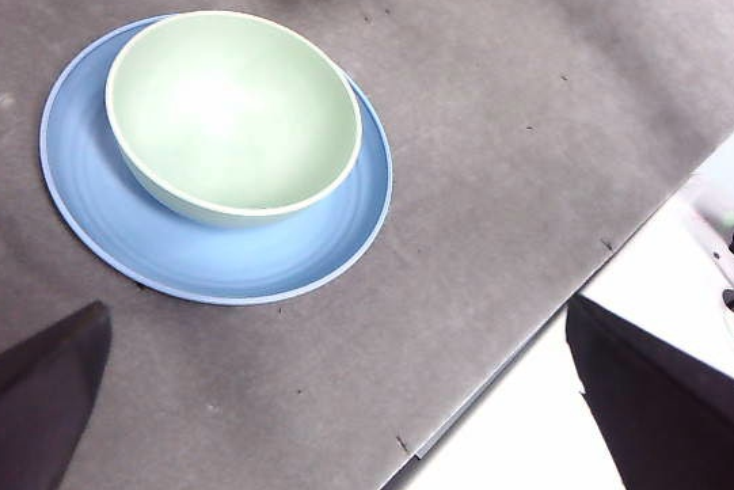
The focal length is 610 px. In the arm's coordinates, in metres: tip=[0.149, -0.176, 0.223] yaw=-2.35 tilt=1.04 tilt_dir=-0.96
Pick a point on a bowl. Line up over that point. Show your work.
Bowl: at (236, 118)
Going straight down, the gripper lands: below the picture
Gap right in the picture ≈ -0.014 m
Gap up in the picture ≈ 0.212 m
Picture right, in the arm's axes = (cos(yaw), sin(yaw)) = (cos(-2.35), sin(-2.35)) = (-0.703, -0.711)
Picture up, in the arm's axes = (-sin(yaw), cos(yaw)) = (0.711, -0.703)
Move = gap right × picture right + gap up × picture up = -0.014 × (-0.703, -0.711) + 0.212 × (0.711, -0.703) = (0.161, -0.139) m
New position = tip + move = (0.149, -0.176) + (0.161, -0.139) = (0.310, -0.315) m
Length of the move = √(0.161² + (-0.139)²) = 0.213 m
Lined up to begin with (within 0.02 m)? 0.213 ≥ 0.02, so no
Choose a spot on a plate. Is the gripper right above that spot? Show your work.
Plate: at (185, 258)
Going straight down, the gripper lands: below the picture
Gap right in the picture ≈ -0.030 m
Gap up in the picture ≈ 0.113 m
Picture right, in the arm's axes = (cos(yaw), sin(yaw)) = (cos(-2.35), sin(-2.35)) = (-0.703, -0.711)
Picture up, in the arm's axes = (-sin(yaw), cos(yaw)) = (0.711, -0.703)
Move = gap right × picture right + gap up × picture up = -0.030 × (-0.703, -0.711) + 0.113 × (0.711, -0.703) = (0.101, -0.058) m
New position = tip + move = (0.149, -0.176) + (0.101, -0.058) = (0.250, -0.234) m
Length of the move = √(0.101² + (-0.058)²) = 0.116 m
Lined up (within 0.02 m)? 0.116 ≥ 0.02, so no
